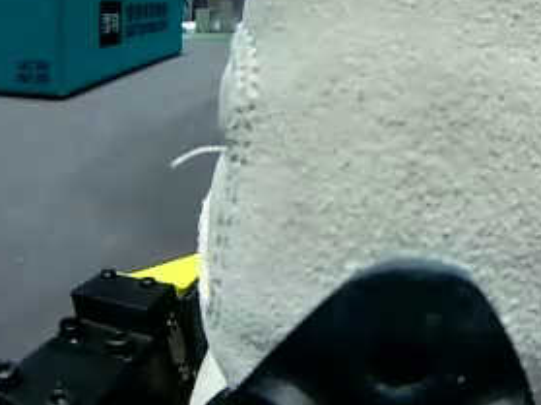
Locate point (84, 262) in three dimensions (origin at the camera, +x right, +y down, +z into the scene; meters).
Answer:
(-0.081, 0.029, 0.163)

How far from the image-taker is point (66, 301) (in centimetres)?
14.1

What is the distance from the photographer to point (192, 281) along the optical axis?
0.095 metres

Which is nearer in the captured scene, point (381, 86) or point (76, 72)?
point (381, 86)

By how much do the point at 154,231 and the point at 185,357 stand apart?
0.109 meters

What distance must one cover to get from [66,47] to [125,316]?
399 millimetres

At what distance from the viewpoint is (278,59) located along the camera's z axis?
0.192 ft

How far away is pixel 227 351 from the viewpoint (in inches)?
2.61

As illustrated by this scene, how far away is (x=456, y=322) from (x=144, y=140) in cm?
28.0

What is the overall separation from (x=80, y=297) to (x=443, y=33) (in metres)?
0.084

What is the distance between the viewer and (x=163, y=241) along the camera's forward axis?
18.1 centimetres

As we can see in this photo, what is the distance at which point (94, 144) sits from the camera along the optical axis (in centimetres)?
28.7

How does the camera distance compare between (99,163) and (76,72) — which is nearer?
(99,163)

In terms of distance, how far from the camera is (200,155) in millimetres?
272

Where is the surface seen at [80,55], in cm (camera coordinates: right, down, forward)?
(-22.4, -14.5, 40.8)

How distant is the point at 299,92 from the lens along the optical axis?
57 mm

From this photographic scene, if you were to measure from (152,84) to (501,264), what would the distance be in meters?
0.473

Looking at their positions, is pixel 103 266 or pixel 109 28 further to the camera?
pixel 109 28

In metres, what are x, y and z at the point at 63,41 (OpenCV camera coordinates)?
(-0.230, -0.147, 0.372)

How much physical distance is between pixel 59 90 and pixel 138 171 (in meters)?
0.224

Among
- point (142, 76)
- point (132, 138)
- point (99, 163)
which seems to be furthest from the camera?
point (142, 76)

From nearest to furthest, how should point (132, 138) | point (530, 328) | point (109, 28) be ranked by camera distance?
point (530, 328) → point (132, 138) → point (109, 28)

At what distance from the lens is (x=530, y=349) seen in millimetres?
50
